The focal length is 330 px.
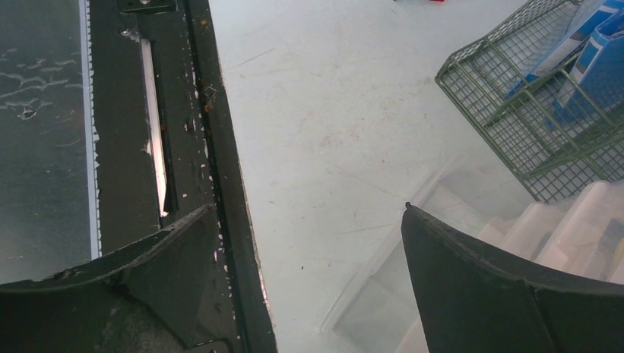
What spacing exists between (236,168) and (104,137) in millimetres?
151

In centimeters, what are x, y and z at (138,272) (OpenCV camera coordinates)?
(-4.3, 2.4, 8.0)

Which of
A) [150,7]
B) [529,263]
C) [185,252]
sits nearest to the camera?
[529,263]

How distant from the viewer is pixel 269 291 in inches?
13.27

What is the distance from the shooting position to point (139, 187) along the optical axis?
352 mm

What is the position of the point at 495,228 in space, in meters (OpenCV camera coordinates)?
(0.217, 0.062, 0.383)

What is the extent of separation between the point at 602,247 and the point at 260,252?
291 mm

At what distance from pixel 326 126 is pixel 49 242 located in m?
0.32

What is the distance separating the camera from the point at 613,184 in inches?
9.84

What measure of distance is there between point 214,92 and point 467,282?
1.261 feet

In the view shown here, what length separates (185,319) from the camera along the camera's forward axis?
0.11 meters

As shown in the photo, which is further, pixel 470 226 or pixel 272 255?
pixel 470 226

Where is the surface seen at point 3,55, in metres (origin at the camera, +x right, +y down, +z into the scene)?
(-0.367, -0.144, 0.386)

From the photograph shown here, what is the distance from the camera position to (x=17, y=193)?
0.34 meters

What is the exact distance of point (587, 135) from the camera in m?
0.43

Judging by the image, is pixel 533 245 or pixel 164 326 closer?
pixel 164 326

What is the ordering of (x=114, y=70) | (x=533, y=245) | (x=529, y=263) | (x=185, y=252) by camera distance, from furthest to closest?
(x=114, y=70), (x=533, y=245), (x=185, y=252), (x=529, y=263)

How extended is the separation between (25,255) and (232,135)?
0.24m

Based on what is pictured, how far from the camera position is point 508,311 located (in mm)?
69

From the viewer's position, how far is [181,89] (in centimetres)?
39.9

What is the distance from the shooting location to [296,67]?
0.43m

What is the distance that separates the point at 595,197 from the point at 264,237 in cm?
29.5

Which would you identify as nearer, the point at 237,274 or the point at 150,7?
the point at 237,274
